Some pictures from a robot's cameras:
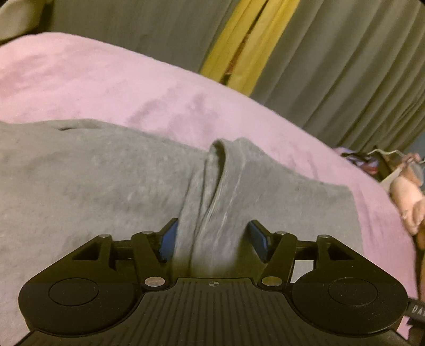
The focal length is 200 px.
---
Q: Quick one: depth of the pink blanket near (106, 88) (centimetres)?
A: 27.2 centimetres.
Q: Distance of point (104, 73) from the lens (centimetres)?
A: 29.7 centimetres.
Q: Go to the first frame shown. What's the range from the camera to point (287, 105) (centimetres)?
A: 117.5 centimetres.
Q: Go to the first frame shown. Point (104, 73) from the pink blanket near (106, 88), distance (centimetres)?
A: 6.2 centimetres.
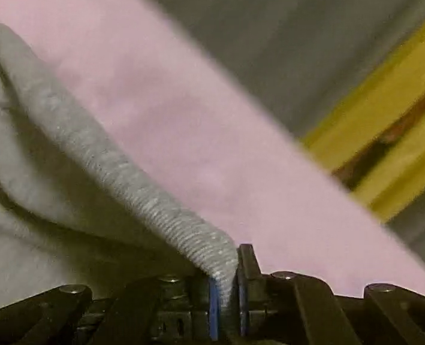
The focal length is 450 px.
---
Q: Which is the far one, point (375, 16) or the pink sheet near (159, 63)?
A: Point (375, 16).
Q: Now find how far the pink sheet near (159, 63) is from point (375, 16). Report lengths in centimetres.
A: 81.0 centimetres.
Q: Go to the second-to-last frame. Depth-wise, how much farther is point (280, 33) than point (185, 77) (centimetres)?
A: 43.1 centimetres.
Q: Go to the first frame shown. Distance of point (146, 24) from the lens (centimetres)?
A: 88.6 centimetres.
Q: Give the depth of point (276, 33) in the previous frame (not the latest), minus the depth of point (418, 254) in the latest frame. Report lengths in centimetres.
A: -36.6 centimetres.
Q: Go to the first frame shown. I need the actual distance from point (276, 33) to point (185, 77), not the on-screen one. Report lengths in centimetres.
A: 83.1 centimetres.
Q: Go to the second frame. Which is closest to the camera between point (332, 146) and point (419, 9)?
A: Point (419, 9).
